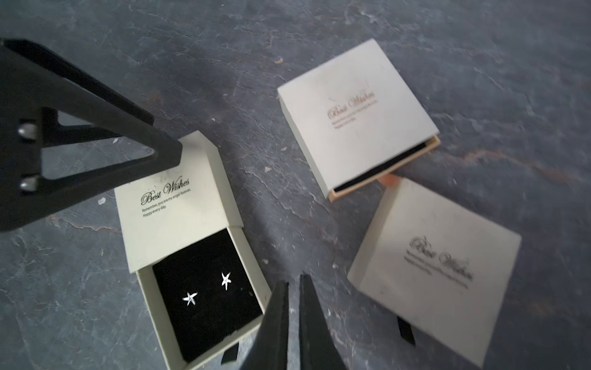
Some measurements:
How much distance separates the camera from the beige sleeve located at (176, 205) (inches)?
Roughly 6.3 in.
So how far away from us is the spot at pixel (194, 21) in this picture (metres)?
Roughly 0.247 m.
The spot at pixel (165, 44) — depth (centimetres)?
Roughly 24.3 cm.
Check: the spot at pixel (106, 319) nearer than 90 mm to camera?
No.
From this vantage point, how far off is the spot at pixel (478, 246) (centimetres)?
Roughly 13.4 cm.
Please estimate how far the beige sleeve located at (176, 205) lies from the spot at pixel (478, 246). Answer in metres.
Roughly 0.213 m.
